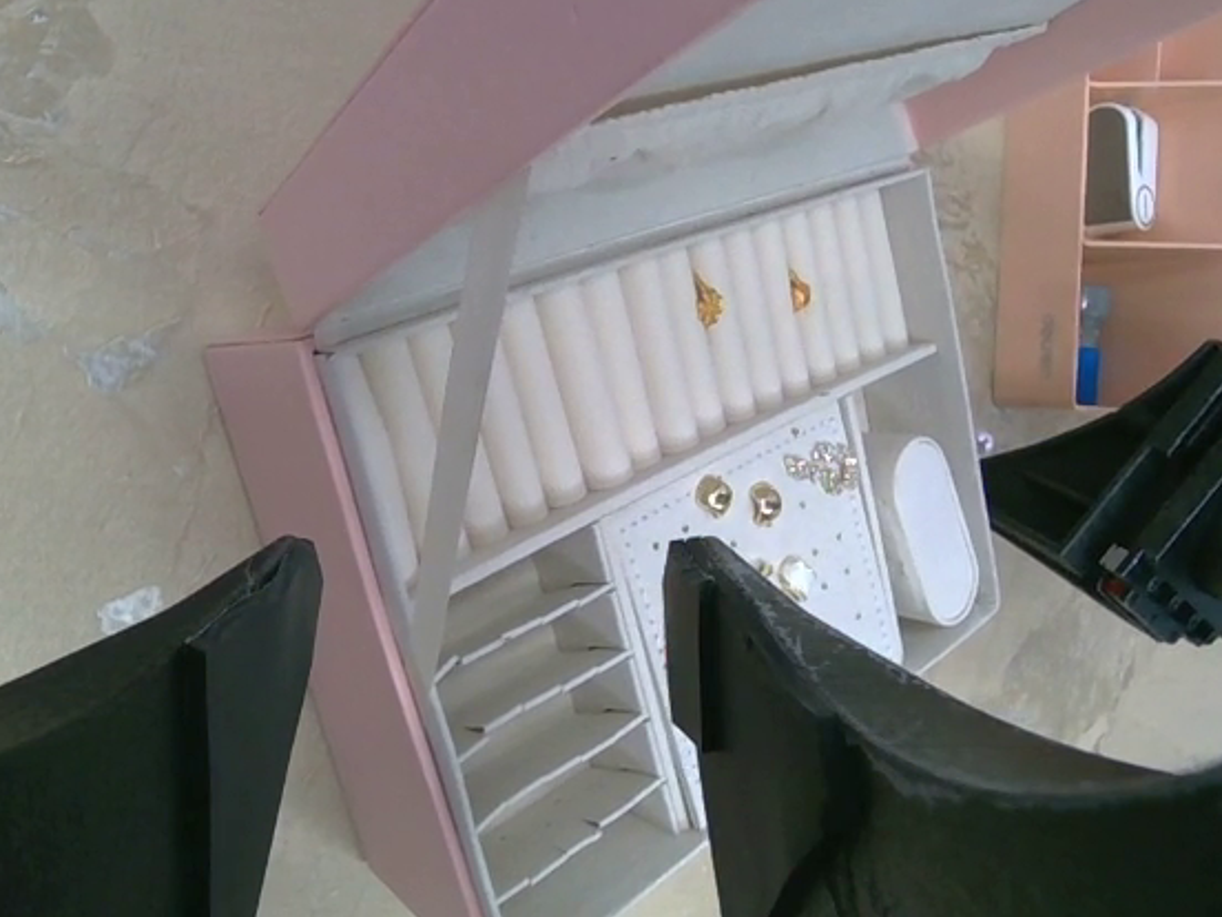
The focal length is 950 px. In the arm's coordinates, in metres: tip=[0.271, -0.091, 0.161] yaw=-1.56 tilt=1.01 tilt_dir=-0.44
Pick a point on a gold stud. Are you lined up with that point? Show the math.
Gold stud: pixel (713, 492)
Going straight down, the gripper lands at: (223, 499)
Offset right in the image: about 0.119 m
Offset up in the image: about 0.003 m
Image right, in the arm's axes = (cos(yaw), sin(yaw)) = (cos(-1.56), sin(-1.56)) = (0.011, -1.000)
Image up, in the arm's axes = (-sin(yaw), cos(yaw)) = (1.000, 0.011)
Move = offset right * image right + offset up * image up = 0.119 * (0.011, -1.000) + 0.003 * (1.000, 0.011) = (0.004, -0.119) m
Target = tip + move = (0.271, -0.091) + (0.004, -0.119) = (0.275, -0.210) m
Length of the move = sqrt(0.004^2 + (-0.119)^2) = 0.119 m
Lined up (within 0.02 m)? 0.119 >= 0.02, so no
